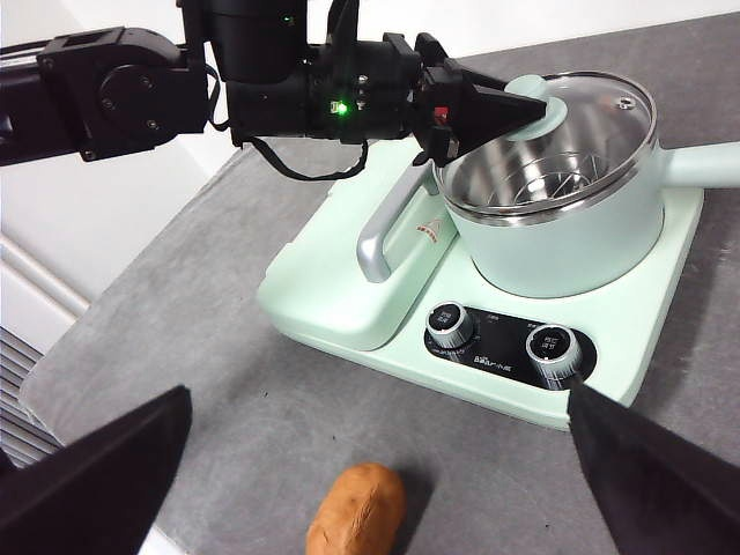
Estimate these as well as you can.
For the TCP to aim directly at the potato at <356, 511>, the required in-plane correction is two centimetres to the left and twenty-one centimetres down.
The estimated depth of the potato at <356, 511> from the camera is thirty-six centimetres.
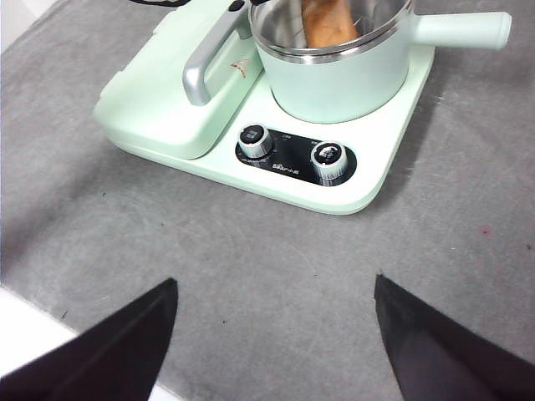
For the TCP to aim directly at the orange-brown potato at <330, 21>, the required in-plane correction is five centimetres to the right and ten centimetres up.
The estimated depth of the orange-brown potato at <330, 21> from the camera is thirty-six centimetres.
